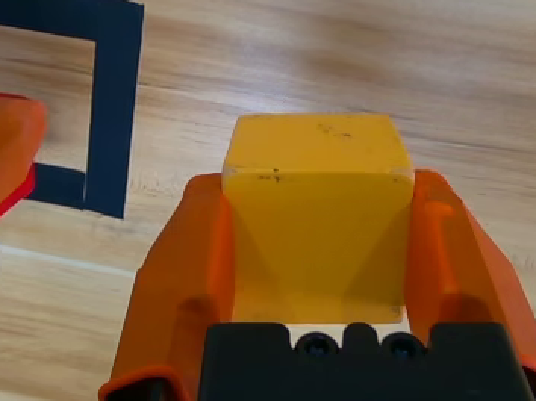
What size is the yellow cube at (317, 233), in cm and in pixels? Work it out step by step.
True size ≈ 5.3 cm
Edges: (317, 115), (317, 323)
Size in the image = 323 - 115 = 208 px
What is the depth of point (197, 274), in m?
0.11
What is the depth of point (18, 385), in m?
0.32
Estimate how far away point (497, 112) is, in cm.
25.5
